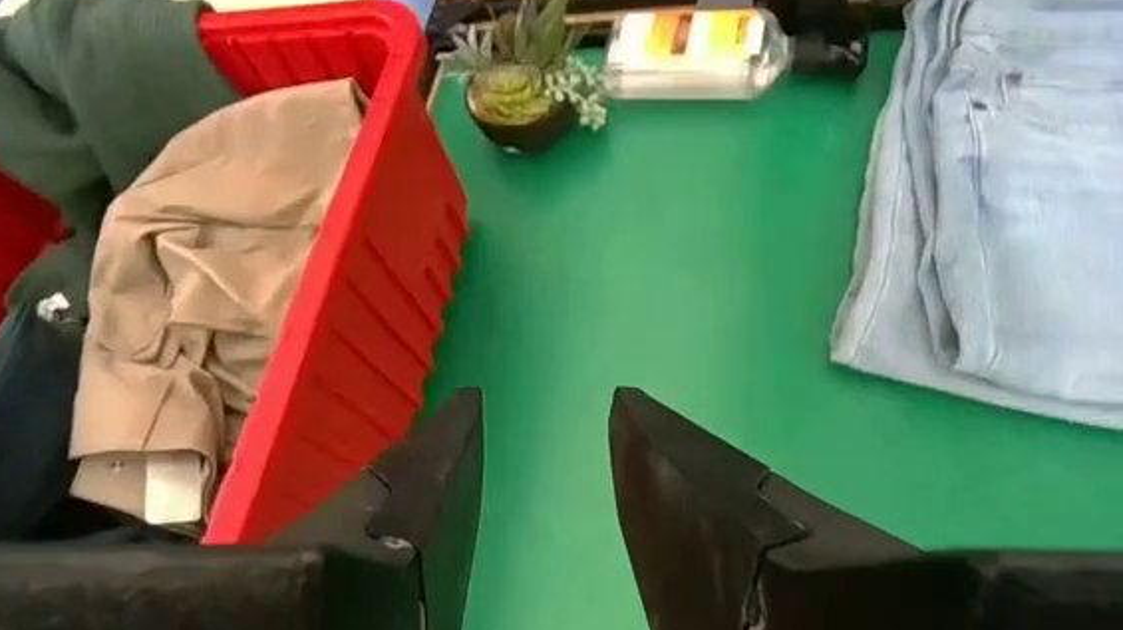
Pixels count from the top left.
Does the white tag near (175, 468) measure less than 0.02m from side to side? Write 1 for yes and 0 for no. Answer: 0
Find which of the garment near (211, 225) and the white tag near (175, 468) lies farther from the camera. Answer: garment
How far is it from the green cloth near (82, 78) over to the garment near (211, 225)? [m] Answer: 0.15
